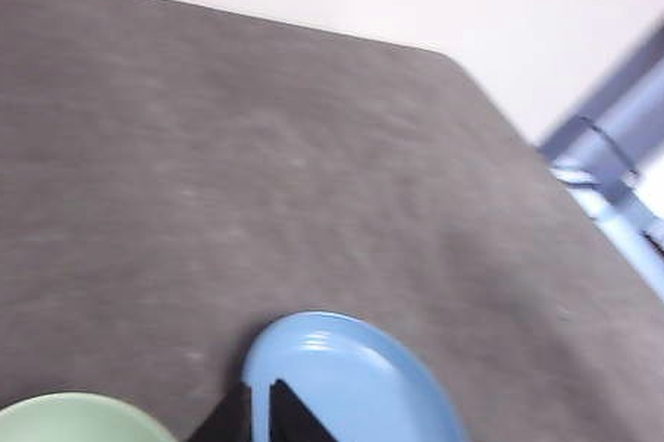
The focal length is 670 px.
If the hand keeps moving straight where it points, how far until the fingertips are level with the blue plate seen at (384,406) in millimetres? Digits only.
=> 359
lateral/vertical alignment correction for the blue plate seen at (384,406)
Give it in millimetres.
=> 98 right; 246 down
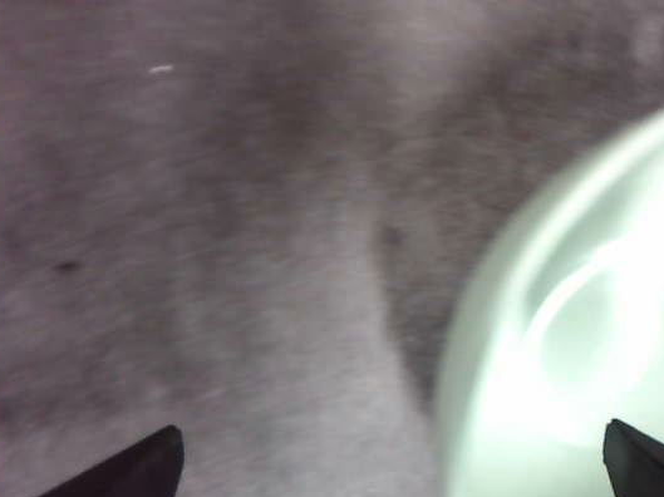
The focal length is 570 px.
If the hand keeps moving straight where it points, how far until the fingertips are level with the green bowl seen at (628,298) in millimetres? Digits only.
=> 42
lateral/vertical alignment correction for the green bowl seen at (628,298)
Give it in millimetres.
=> 63 right; 17 up
